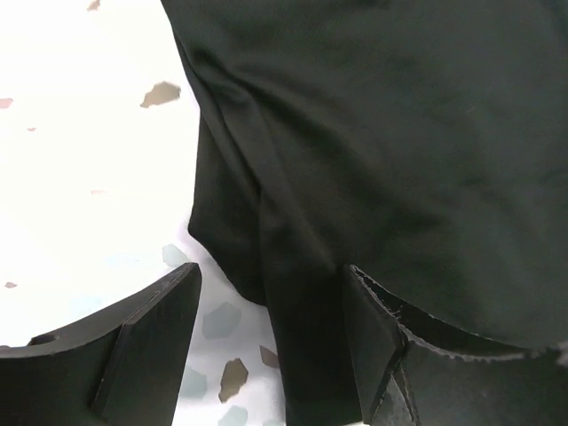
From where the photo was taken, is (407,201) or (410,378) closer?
(410,378)

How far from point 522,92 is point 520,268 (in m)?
0.086

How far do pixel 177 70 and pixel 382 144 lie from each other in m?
0.099

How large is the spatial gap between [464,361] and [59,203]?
160 millimetres

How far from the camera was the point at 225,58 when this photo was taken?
146mm

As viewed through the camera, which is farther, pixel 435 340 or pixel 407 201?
pixel 407 201

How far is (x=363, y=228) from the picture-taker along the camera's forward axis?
0.156m

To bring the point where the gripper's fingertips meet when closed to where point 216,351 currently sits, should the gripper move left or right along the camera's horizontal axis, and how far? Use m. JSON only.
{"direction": "left", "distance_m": 0.025}

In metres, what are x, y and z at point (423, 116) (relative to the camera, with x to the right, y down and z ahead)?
(0.062, -0.046, 0.159)

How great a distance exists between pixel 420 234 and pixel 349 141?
5.3 cm

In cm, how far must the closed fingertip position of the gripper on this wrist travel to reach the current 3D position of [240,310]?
2.6

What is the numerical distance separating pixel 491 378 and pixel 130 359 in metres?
0.076

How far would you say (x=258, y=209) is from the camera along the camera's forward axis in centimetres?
14.9

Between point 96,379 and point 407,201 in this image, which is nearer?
point 96,379

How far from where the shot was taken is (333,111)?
0.151 m

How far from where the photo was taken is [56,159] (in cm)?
14.7

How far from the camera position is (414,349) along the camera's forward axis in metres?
0.069

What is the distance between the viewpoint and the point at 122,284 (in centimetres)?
15.1

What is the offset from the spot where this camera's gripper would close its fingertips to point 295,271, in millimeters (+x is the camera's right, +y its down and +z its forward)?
(10, -1, 1)

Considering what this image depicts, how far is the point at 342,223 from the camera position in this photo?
15.5 cm

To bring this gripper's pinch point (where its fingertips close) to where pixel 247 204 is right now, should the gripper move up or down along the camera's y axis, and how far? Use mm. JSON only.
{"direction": "up", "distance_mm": 29}

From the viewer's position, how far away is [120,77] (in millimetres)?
152

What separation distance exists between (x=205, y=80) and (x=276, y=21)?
0.039 metres

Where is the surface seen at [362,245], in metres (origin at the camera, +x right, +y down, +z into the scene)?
(0.033, 0.013, 0.156)

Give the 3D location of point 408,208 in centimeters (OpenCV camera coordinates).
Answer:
(5.4, -0.4, 15.6)
